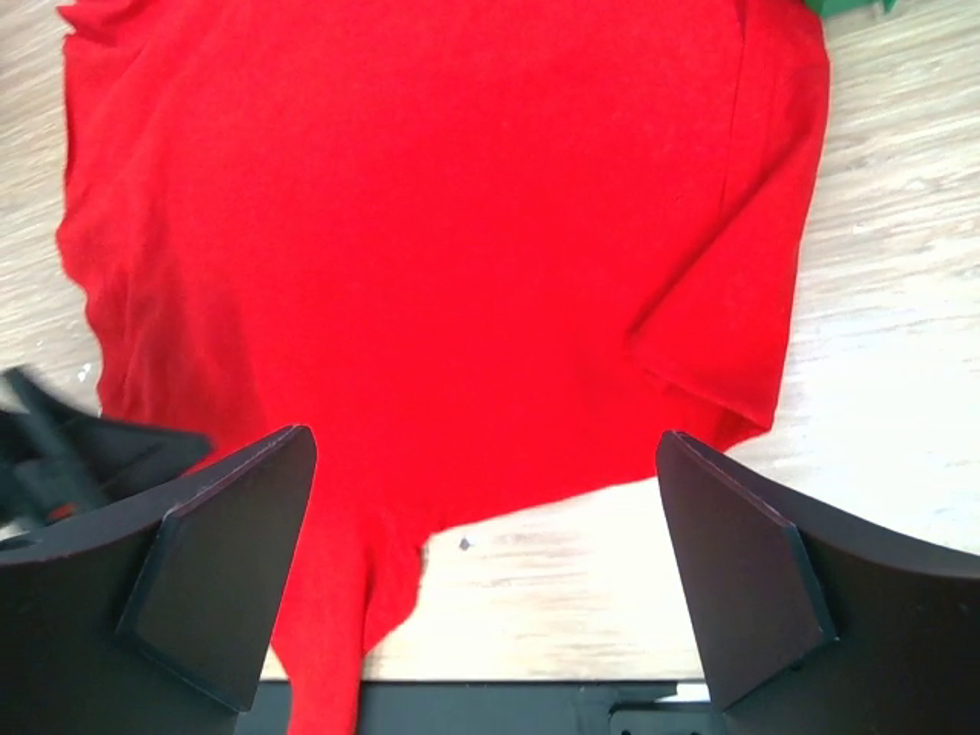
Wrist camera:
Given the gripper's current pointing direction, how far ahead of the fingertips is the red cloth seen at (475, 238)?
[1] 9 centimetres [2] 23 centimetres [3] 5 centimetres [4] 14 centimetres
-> 2
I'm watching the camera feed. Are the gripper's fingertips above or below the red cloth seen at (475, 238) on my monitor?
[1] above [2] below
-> 2
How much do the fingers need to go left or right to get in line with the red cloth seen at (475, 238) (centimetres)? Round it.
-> Left 1 centimetre
